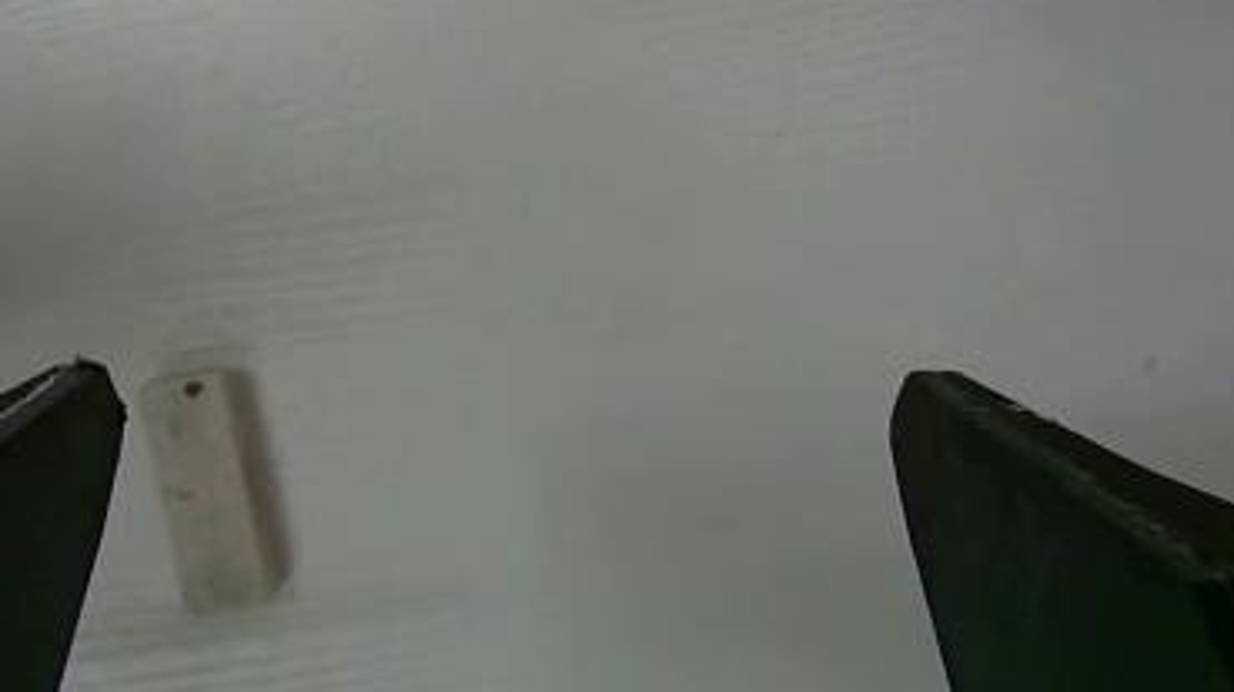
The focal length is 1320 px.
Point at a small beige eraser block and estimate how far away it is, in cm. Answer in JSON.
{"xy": [212, 479], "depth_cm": 29.0}
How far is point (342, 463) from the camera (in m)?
0.297
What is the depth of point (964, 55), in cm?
27.7
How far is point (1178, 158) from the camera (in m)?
0.274
